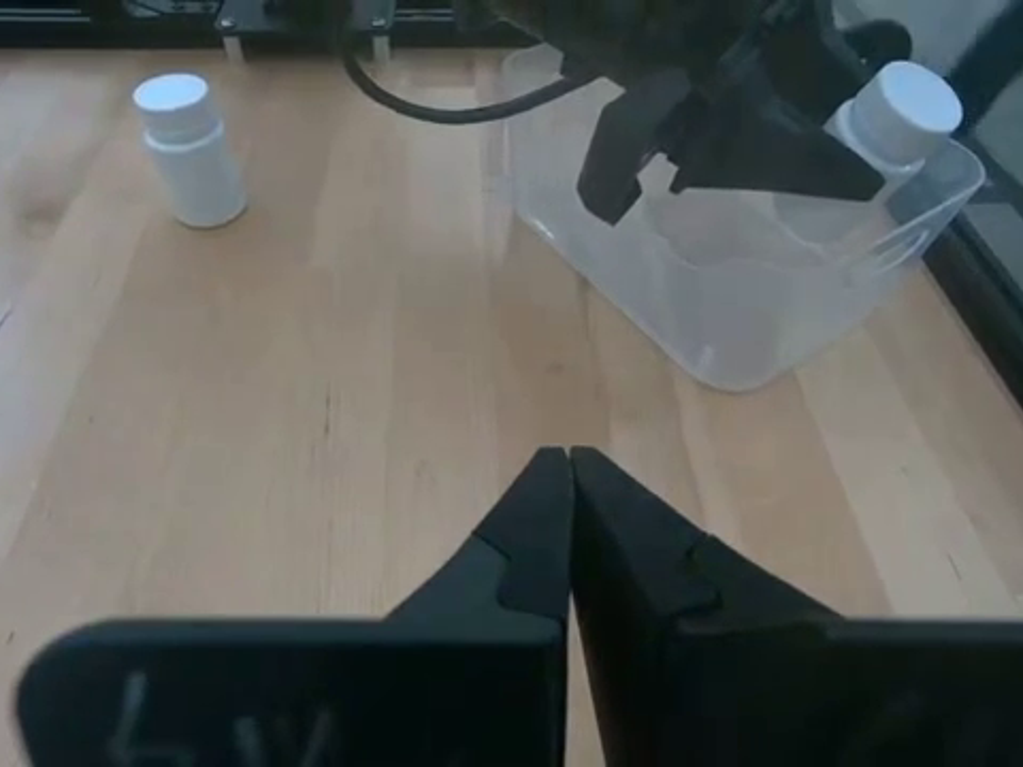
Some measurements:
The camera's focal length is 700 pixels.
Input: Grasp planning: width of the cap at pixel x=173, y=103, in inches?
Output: The cap at pixel x=173, y=103: about 1.3 in.
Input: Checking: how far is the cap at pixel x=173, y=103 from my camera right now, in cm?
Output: Estimated at 33.6 cm.
